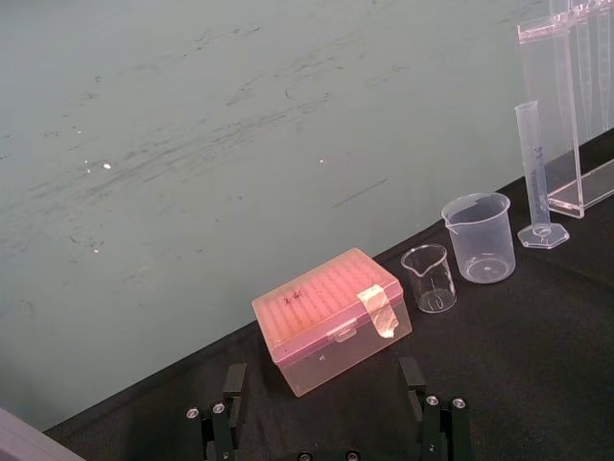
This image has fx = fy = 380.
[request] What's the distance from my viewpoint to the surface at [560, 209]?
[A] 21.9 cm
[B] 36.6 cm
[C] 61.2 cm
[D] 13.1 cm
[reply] B
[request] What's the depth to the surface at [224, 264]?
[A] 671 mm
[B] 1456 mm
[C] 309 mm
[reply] A
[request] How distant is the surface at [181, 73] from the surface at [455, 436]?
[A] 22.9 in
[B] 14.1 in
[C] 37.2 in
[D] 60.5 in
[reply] A
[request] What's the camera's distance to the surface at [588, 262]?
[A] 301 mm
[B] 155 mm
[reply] A
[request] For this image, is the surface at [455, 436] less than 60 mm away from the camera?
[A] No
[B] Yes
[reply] A
